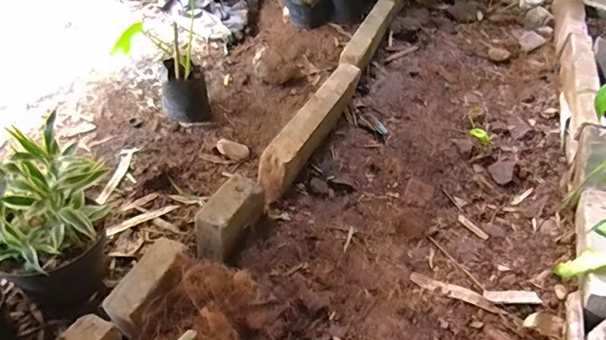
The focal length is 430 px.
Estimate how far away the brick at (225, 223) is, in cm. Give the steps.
Edge pixels: (256, 182), (198, 254)
Real size ≈ 22.1 cm
Size in the image = √((256 - 198)² + (254 - 182)²) = 92 px
Distance = focal length × real size / size in the image = 430 × 22.1 / 92 = 103.3 cm
